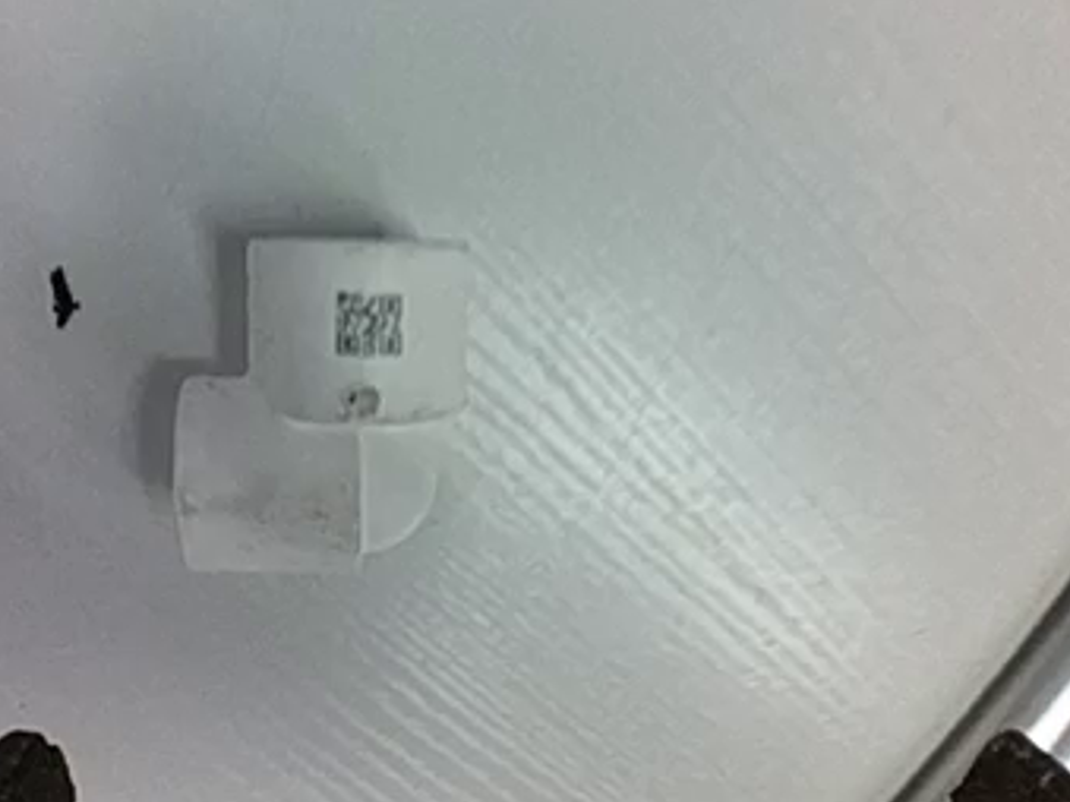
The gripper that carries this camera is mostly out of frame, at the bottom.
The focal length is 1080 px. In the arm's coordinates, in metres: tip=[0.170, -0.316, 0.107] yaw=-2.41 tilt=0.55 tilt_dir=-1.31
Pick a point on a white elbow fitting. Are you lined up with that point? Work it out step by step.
White elbow fitting: at (310, 430)
Where the gripper would land: (376, 543)
Gap right in the image ≈ -0.014 m
Gap up in the image ≈ 0.026 m
Image right, in the arm's axes = (cos(yaw), sin(yaw)) = (cos(-2.41), sin(-2.41)) = (-0.744, -0.668)
Image up, in the arm's axes = (-sin(yaw), cos(yaw)) = (0.668, -0.744)
Move = gap right × image right + gap up × image up = -0.014 × (-0.744, -0.668) + 0.026 × (0.668, -0.744) = (0.028, -0.010) m
Goal = tip + move = (0.170, -0.316) + (0.028, -0.010) = (0.198, -0.326) m
Length of the move = √(0.028² + (-0.010)²) = 0.030 m
Lined up (within 0.02 m)? 0.030 ≥ 0.02, so no
